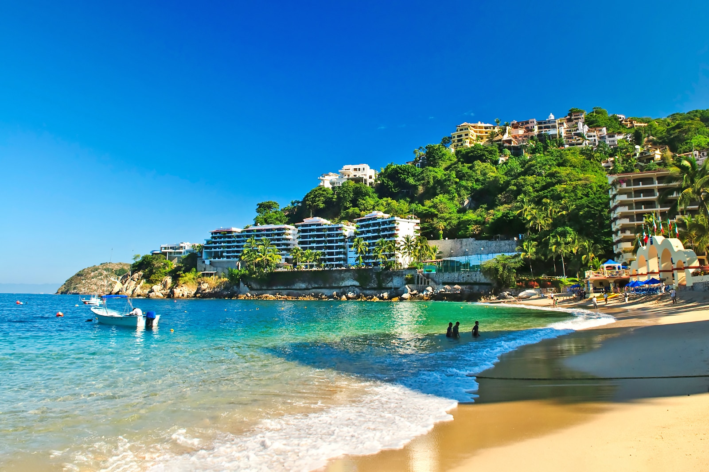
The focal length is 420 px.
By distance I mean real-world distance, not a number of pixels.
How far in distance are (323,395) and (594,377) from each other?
6783mm

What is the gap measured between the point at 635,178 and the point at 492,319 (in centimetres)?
4568

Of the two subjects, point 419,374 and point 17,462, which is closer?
point 17,462

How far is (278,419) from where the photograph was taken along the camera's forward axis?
28.2ft

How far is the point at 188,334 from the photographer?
1053 inches

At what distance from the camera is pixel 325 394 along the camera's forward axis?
1061 cm

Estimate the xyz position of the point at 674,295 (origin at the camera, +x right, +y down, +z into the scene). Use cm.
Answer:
(2207, 408, 2894)

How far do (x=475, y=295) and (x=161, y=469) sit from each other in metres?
66.3

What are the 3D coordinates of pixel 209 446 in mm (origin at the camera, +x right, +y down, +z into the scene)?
(-2511, 3650, 7285)

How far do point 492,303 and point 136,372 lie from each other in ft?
171

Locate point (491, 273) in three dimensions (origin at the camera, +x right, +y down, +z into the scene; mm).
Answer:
(21904, 6071, 67250)

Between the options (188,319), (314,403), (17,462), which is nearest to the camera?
(17,462)

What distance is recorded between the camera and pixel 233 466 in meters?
6.41

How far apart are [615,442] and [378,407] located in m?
4.61

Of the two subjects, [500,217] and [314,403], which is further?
[500,217]

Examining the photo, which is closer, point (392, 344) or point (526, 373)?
point (526, 373)

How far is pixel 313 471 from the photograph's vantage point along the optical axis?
6105 mm

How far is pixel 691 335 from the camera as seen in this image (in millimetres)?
14555

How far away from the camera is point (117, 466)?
6.60m

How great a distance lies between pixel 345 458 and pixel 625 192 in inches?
2706

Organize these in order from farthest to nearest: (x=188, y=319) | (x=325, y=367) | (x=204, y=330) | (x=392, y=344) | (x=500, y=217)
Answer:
(x=500, y=217) → (x=188, y=319) → (x=204, y=330) → (x=392, y=344) → (x=325, y=367)

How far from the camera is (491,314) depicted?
37.6 m

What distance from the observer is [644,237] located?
144ft
